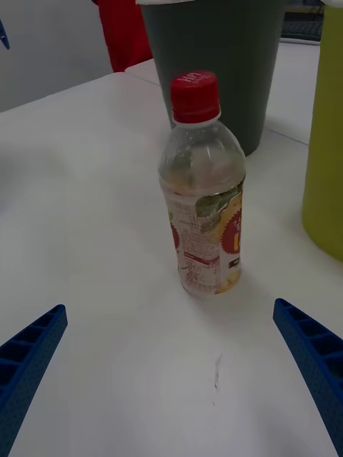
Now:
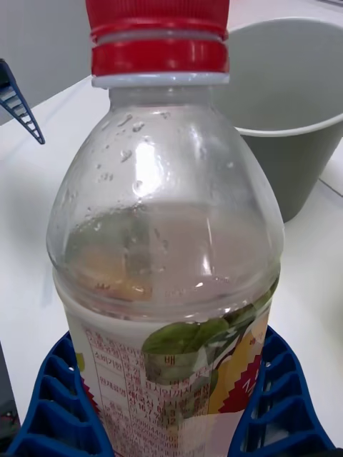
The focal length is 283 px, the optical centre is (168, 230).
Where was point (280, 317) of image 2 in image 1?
hidden
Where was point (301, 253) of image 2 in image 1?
[256, 176]
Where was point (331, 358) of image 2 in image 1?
[291, 247]
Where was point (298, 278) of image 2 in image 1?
[254, 192]
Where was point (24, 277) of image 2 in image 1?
out of view
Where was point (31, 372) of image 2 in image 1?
out of view
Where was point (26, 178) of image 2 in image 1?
out of view
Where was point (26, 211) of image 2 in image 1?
out of view
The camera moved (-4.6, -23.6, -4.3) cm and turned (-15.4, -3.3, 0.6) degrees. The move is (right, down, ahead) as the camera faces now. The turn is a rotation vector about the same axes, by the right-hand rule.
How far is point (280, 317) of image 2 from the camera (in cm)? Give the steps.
In image 1: hidden, so can't triangulate
Estimated depth ≈ 39.8 cm
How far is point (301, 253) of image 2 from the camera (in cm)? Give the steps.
In image 1: (256, 176)
Lens distortion: small
Without the rotation = (256, 176) rotated by (15.4, 3.3, -0.6) degrees = (283, 87)
Parallax in y = 87 − 253 = -166 px
Pixels from centre = 87 − 230 = -143 px
Depth = (focal length × move down − pixels from centre × move ahead) ÷ parallax = (283 × (-23.6) − (-143) × (-4.3)) ÷ (-166) = (-6678.8 − 614.9) ÷ (-166) = -7293.7 ÷ (-166) = 43.9 cm
